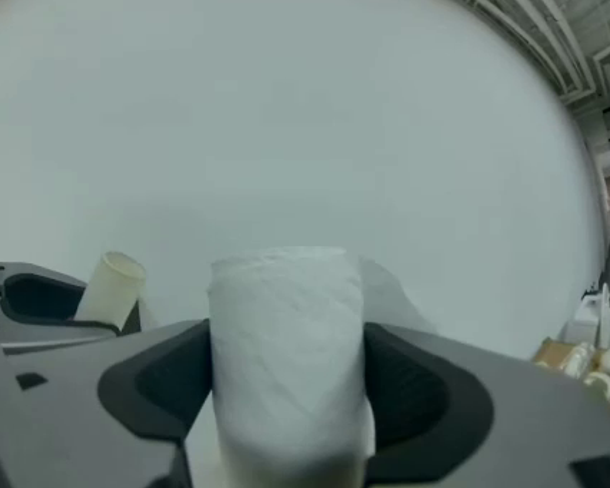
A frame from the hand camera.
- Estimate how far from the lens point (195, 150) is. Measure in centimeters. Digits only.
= 27.7
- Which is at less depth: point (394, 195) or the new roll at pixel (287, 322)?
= new roll at pixel (287, 322)
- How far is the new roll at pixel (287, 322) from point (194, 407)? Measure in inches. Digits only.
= 2.0
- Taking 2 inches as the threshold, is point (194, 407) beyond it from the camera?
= yes
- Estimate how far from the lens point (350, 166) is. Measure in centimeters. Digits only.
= 35.2
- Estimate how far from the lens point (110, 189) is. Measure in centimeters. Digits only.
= 23.8
